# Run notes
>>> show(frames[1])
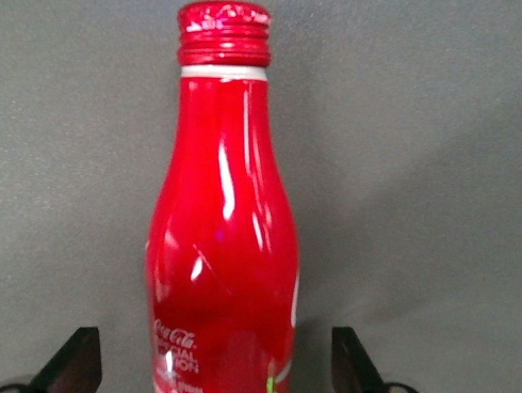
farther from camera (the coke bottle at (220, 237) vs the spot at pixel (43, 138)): spot at pixel (43, 138)
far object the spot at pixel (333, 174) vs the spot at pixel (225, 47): spot at pixel (333, 174)
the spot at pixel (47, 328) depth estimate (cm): 16.8
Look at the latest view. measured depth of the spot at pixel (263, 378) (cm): 12.4
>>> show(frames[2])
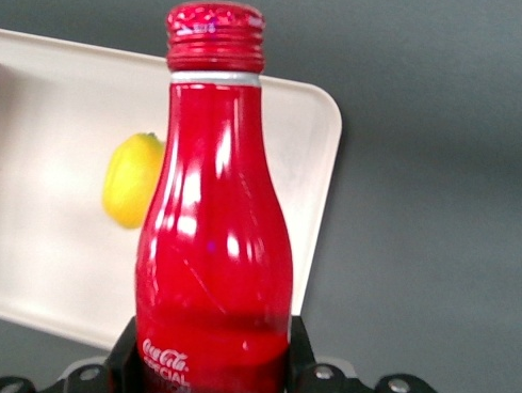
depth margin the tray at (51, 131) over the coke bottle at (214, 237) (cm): 26.5
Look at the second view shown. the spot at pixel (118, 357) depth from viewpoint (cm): 11.7
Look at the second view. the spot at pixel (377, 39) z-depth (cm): 34.8
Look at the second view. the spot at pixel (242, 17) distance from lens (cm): 10.1
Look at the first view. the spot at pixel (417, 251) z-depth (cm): 16.6
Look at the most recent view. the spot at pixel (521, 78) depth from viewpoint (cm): 34.0
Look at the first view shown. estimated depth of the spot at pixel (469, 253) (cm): 16.7
